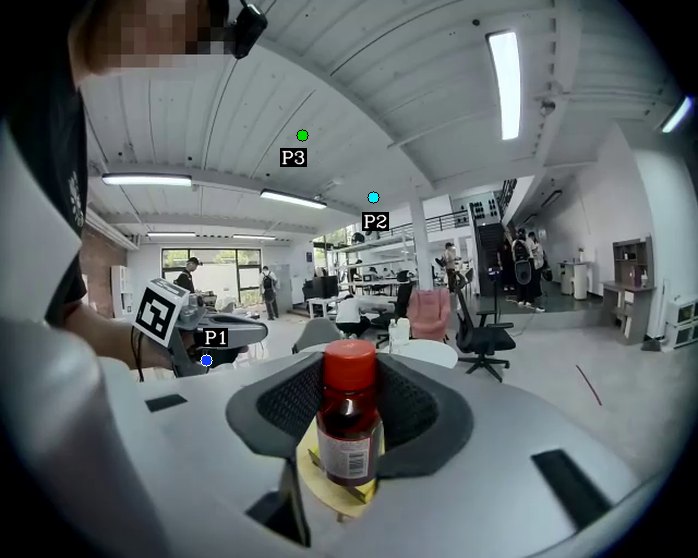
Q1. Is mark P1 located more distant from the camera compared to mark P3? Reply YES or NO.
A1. NO

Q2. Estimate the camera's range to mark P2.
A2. 348cm

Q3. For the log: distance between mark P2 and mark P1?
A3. 386cm

